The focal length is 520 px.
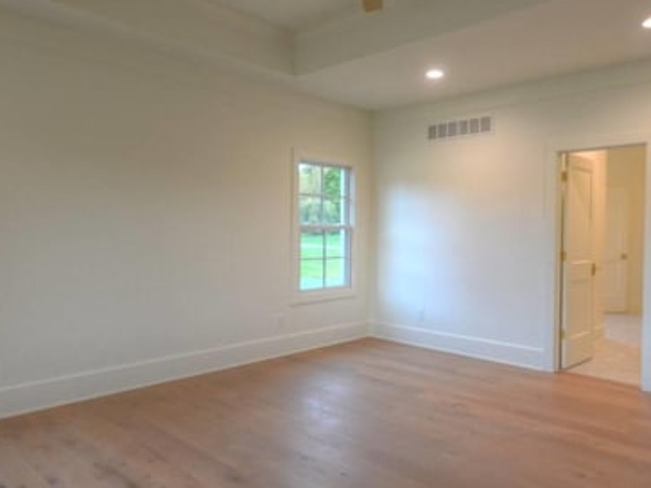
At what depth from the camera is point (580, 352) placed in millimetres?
4727

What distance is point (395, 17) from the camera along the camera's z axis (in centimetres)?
374

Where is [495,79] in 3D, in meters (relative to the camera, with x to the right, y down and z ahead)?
(1.50, -1.44, 4.49)

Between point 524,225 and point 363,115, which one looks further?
point 363,115

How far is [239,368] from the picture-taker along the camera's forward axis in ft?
15.1

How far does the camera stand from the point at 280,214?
16.4 feet

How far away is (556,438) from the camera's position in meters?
3.07

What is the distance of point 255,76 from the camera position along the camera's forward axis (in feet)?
15.0

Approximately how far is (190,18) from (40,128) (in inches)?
52.1

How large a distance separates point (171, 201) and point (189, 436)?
6.22 feet

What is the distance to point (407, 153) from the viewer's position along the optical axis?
218 inches

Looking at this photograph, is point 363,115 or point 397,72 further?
point 363,115

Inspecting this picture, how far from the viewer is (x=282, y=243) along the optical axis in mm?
5031

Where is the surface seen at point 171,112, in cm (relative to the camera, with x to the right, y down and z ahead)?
(-123, -106, 417)

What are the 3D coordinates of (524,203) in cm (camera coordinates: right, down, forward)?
(180, -37, 462)

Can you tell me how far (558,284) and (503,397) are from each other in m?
1.24

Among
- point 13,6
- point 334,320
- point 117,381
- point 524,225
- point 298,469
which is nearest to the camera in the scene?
point 298,469

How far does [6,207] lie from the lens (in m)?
3.36

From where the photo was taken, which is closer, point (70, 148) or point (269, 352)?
point (70, 148)

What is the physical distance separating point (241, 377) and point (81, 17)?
2895 millimetres

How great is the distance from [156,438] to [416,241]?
3.31 m

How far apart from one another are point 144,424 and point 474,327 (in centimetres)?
311

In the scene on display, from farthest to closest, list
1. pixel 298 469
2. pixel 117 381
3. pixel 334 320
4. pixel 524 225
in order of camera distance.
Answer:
pixel 334 320 > pixel 524 225 > pixel 117 381 > pixel 298 469
